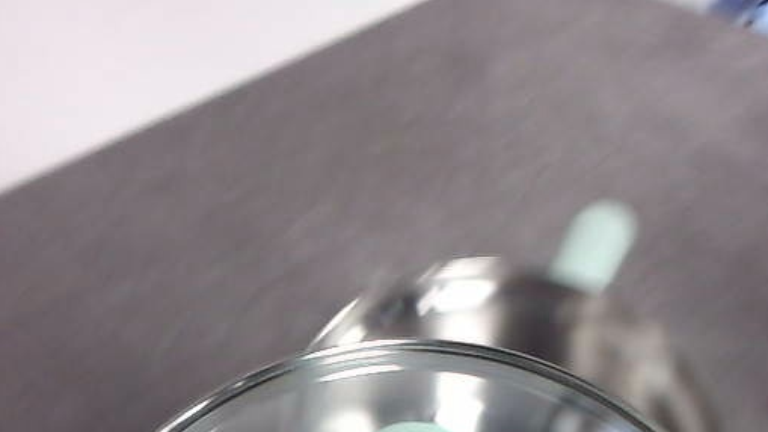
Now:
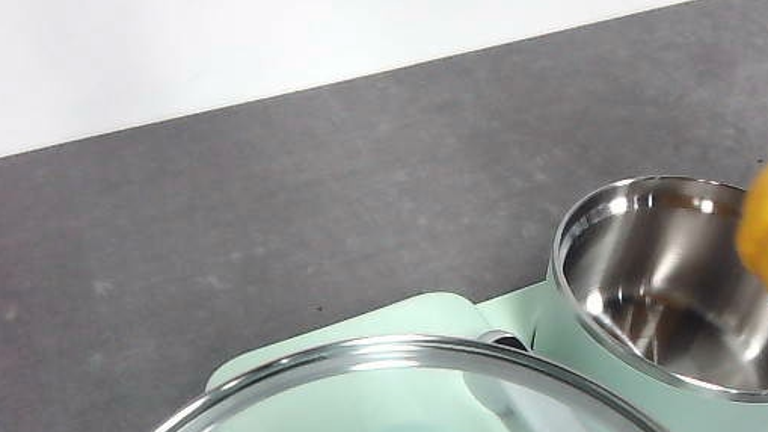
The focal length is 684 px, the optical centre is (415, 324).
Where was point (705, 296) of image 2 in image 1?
hidden
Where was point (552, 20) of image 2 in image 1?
[277, 53]
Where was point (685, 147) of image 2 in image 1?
[457, 175]
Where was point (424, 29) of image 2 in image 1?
[115, 99]
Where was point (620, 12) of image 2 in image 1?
[353, 29]
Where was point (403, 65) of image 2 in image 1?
[103, 147]
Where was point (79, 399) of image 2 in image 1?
out of view
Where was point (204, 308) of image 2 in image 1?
out of view
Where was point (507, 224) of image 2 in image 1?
[269, 331]
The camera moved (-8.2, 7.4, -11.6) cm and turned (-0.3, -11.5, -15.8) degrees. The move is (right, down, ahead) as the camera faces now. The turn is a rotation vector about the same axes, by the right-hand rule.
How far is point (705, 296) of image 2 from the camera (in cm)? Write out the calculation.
In image 1: hidden, so can't triangulate
Estimated depth ≈ 43.3 cm
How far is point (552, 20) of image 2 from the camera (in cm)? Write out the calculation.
In image 1: (277, 53)
Lens distortion: small
Without the rotation = (277, 53) rotated by (0.3, 11.5, 15.8) degrees = (493, 43)
Disparity in x = 493 - 552 = -59 px
Pixels from centre = 493 - 415 = 78 px
Depth = (focal length · move right - pixels from centre · move ahead) / disparity = (684 · (-8.2) - 78 · (-11.6)) / (-59) = (-5608.8 - (-904.8)) / (-59) = -4704 / (-59) = 79.7 cm
